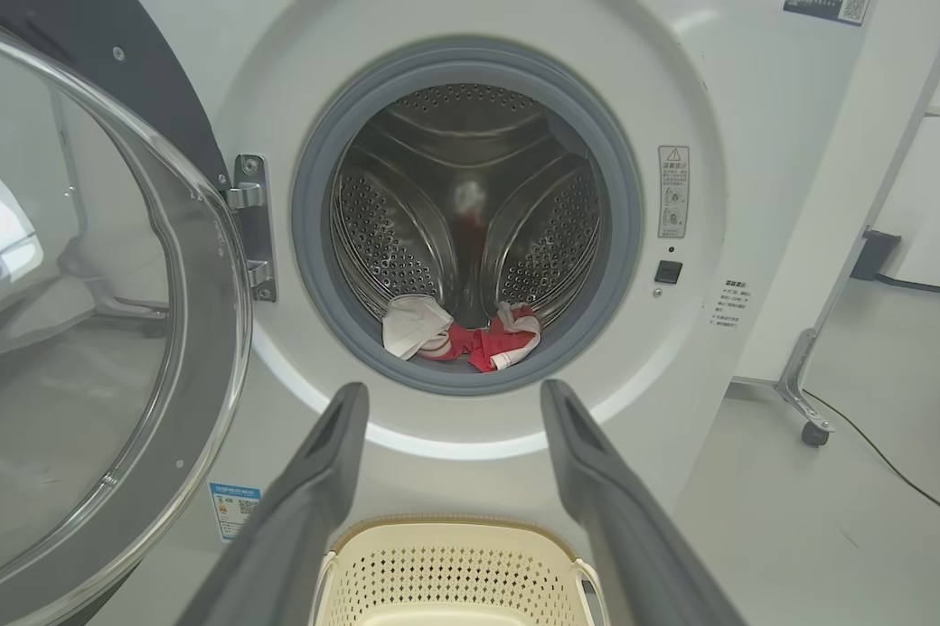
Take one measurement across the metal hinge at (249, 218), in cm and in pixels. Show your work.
Real size ≈ 11.6 cm
Edge pixels: (243, 154), (257, 300)
Apparent size = √((257 - 243)² + (300 - 154)²) = 147 px
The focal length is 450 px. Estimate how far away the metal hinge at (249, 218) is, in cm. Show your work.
Depth = focal length · real size / apparent size = 450 · 11.6 / 147 = 35.5 cm
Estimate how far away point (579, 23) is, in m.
0.281
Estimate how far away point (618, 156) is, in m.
0.318
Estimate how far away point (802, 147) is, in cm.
30.4
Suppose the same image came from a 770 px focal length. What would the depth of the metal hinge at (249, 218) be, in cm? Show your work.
Depth = focal length · real size / apparent size = 770 · 11.6 / 147 = 60.8 cm
